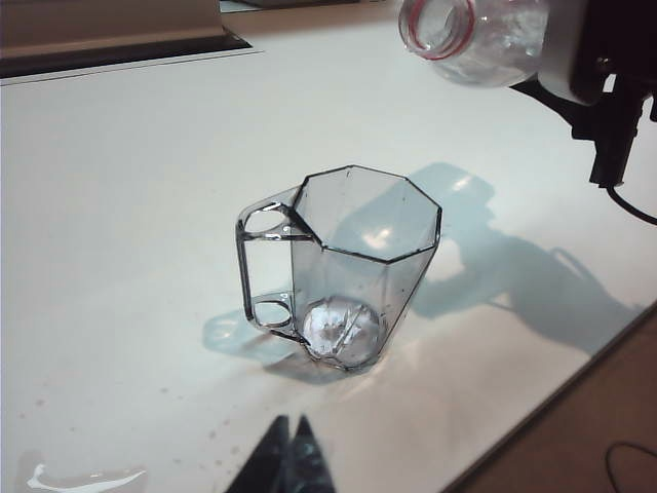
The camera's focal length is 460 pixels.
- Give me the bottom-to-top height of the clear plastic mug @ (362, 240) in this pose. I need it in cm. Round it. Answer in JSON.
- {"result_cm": 10}
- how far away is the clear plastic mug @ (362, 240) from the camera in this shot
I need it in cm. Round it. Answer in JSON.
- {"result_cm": 29}
